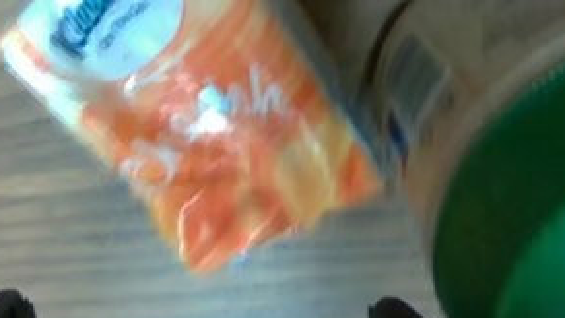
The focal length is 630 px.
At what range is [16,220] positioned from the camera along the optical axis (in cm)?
16.7

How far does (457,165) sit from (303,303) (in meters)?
0.101

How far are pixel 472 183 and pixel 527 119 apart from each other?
0.43 inches

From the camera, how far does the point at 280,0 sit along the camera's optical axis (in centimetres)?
12.4

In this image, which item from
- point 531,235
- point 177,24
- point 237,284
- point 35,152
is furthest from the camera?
point 237,284

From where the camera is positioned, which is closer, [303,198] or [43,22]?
[43,22]

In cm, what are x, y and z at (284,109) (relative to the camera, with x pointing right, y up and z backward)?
(0.0, 1.0, -12.5)

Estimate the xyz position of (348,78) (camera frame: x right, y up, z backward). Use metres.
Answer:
(0.015, 0.020, -0.152)

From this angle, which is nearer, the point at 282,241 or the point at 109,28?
the point at 109,28

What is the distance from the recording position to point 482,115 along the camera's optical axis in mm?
92

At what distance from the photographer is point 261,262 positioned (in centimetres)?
17.6

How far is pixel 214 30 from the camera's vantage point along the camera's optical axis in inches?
4.56

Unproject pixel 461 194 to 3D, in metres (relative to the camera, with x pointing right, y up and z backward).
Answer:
(0.024, -0.005, -0.090)

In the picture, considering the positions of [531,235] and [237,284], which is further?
[237,284]

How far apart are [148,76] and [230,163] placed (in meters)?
0.026

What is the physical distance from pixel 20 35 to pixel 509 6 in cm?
9.0

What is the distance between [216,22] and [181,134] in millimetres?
25

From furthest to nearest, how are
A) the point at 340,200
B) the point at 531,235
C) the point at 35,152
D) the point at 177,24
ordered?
1. the point at 35,152
2. the point at 340,200
3. the point at 177,24
4. the point at 531,235

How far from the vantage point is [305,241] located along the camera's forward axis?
174mm

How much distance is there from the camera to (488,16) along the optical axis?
0.359 feet

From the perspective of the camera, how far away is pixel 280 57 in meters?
0.120

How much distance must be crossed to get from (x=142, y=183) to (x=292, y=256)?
5.7 cm

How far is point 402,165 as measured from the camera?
0.115m
